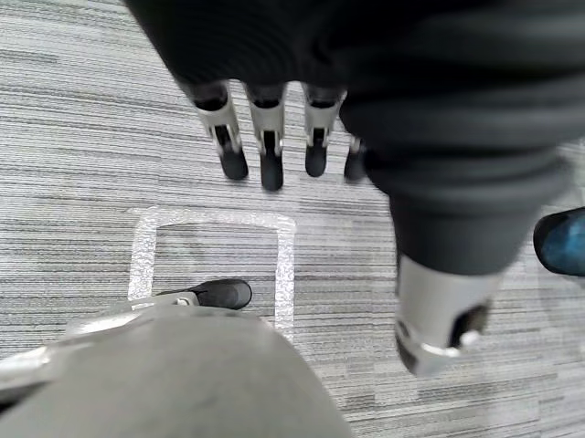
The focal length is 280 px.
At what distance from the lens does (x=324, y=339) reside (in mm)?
582

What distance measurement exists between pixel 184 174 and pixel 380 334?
54.4 centimetres

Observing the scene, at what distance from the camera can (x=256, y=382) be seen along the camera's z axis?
12.1cm

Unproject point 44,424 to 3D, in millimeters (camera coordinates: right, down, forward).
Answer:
(-83, 64, 86)

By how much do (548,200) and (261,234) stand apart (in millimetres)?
549

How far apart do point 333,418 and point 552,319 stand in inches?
36.77

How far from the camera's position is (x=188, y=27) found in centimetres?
5.7

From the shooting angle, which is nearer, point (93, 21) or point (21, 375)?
point (21, 375)

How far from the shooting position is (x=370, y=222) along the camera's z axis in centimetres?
63.9

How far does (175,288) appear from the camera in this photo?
0.53 m

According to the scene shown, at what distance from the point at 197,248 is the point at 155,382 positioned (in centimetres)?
45.7

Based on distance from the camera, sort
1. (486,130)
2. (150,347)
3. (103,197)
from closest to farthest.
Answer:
(486,130) < (150,347) < (103,197)

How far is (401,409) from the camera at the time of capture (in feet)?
2.00

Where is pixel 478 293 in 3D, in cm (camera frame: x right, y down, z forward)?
(3.0, 1.1, 4.6)

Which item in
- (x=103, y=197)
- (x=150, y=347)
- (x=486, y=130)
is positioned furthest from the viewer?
(x=103, y=197)

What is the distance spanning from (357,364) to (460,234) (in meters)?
0.64

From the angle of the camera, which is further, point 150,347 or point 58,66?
point 58,66

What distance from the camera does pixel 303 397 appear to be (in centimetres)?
11.9

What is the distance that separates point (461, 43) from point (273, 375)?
137mm

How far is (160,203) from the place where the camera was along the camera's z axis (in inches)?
21.22

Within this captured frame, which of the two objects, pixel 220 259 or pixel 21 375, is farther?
pixel 220 259

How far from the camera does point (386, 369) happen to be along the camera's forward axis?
61.0 centimetres

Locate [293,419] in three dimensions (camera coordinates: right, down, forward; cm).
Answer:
(-0.3, 7.3, 10.4)
